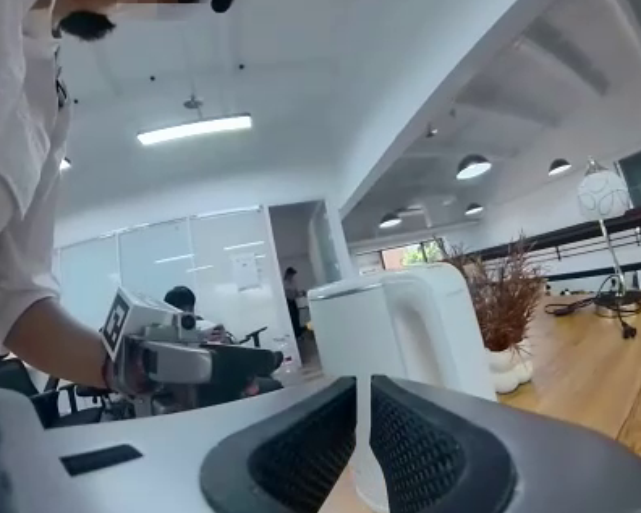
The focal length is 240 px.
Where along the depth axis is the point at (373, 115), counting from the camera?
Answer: 2508 millimeters.
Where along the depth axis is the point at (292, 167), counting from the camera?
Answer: 3919 millimeters.
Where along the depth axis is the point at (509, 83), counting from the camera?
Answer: 2981 millimeters.
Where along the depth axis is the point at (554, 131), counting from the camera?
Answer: 3838 millimeters.
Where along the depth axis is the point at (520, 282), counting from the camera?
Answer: 302 millimeters.
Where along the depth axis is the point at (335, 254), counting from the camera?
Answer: 4151 millimeters.
